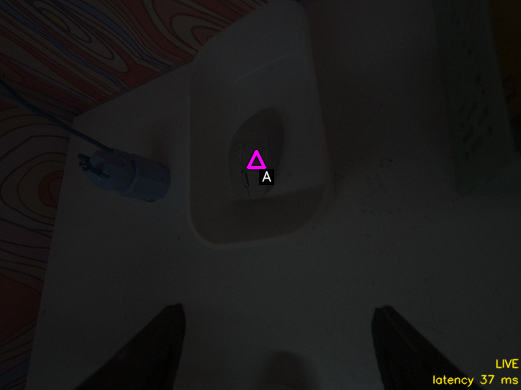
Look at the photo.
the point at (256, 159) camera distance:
25.3cm
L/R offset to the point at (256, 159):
Left 3.3cm
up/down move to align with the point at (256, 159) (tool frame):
Up 0.9cm
